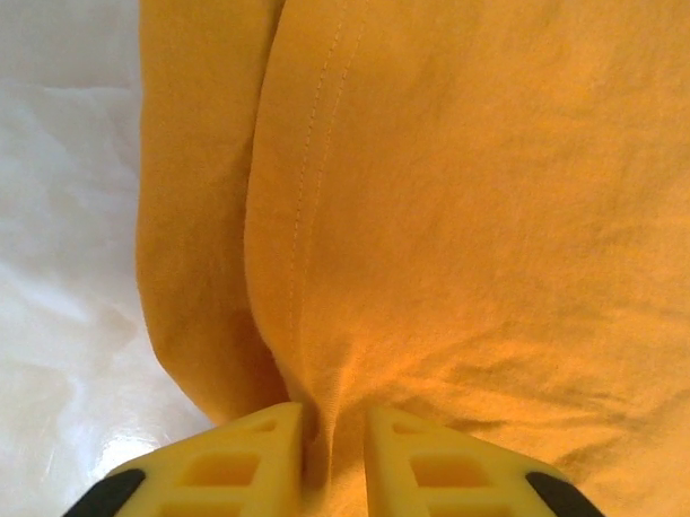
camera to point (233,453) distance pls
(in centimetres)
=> 7.1
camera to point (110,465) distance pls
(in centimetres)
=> 13.0
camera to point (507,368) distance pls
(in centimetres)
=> 12.7
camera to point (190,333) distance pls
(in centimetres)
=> 11.3
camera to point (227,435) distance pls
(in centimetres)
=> 7.5
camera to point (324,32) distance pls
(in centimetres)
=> 11.7
